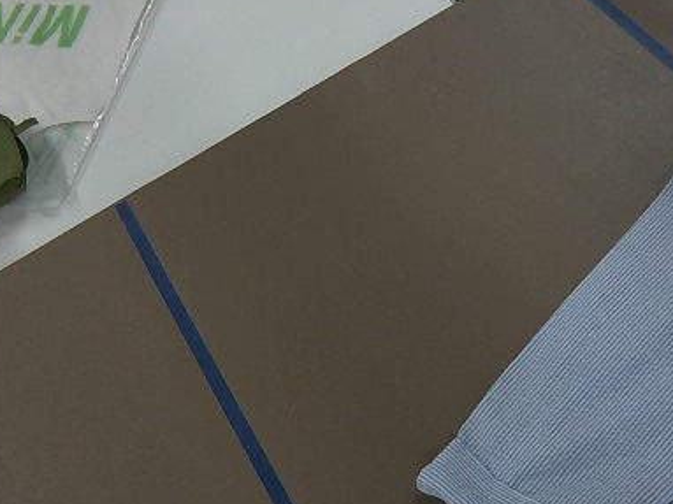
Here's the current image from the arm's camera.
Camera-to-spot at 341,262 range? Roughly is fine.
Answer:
about 58 cm
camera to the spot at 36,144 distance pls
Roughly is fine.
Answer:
about 85 cm
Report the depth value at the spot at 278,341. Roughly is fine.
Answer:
about 56 cm
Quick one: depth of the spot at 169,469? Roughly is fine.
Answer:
about 53 cm
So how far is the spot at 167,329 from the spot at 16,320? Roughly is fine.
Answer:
about 12 cm
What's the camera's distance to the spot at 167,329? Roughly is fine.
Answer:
about 58 cm
